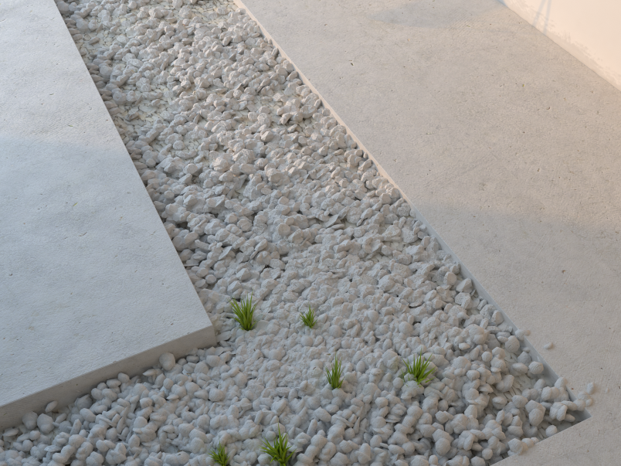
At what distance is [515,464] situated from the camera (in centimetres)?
175

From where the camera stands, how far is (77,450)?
5.86 ft

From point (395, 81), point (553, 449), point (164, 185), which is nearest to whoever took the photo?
point (553, 449)

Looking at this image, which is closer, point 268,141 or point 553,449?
point 553,449

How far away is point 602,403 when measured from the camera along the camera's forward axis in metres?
1.87

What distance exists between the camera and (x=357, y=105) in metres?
2.83

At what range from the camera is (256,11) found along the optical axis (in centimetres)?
336

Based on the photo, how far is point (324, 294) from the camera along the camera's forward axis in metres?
2.18

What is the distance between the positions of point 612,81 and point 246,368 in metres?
1.96

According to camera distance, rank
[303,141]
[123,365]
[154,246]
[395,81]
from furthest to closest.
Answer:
[395,81] > [303,141] > [154,246] > [123,365]

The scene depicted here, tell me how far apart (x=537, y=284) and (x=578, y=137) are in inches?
30.5

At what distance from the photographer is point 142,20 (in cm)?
343

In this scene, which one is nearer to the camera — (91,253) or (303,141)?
(91,253)

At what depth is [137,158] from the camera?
2.70 meters

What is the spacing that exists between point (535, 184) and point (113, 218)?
58.7 inches

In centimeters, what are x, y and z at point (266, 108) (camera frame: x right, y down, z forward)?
(-18, -51, 288)

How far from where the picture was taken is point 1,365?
1.91 m

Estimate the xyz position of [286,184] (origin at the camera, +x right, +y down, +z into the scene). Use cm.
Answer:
(-9, -18, 255)

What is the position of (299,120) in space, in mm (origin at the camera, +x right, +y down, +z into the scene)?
(-47, -454, 2836)

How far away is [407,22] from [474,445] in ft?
6.95

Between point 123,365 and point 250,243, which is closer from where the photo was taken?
point 123,365

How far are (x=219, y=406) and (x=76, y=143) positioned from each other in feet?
4.13

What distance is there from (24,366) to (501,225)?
1.59 m
